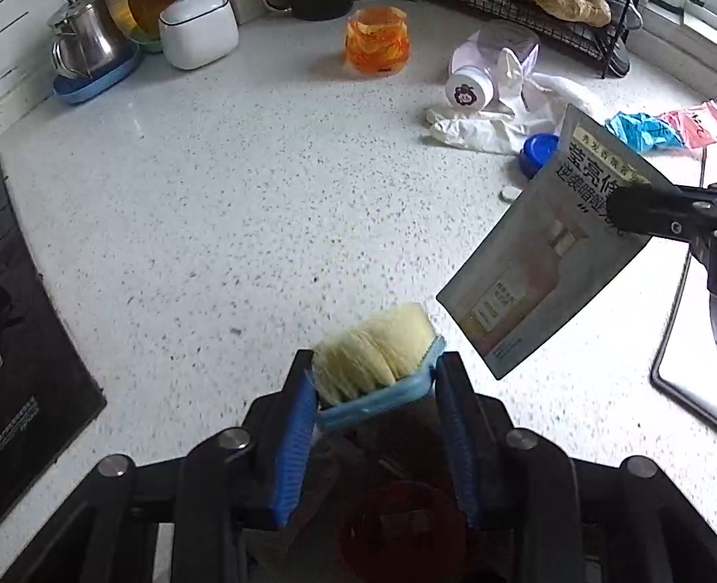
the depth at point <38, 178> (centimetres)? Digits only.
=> 29.7
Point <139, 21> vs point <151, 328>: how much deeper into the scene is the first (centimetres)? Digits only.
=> 14.4
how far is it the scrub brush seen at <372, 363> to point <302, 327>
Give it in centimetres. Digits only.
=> 11.4
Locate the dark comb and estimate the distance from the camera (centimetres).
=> Not in view.
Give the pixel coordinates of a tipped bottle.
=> <493, 62>
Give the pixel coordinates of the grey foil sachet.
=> <543, 273>
